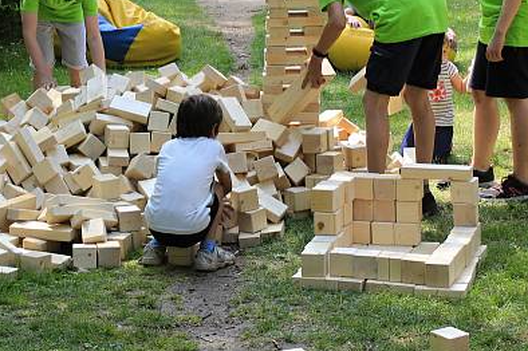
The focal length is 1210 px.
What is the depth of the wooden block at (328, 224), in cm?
581.6
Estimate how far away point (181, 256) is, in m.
6.055
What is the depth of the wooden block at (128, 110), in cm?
699.6
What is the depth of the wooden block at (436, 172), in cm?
593.9
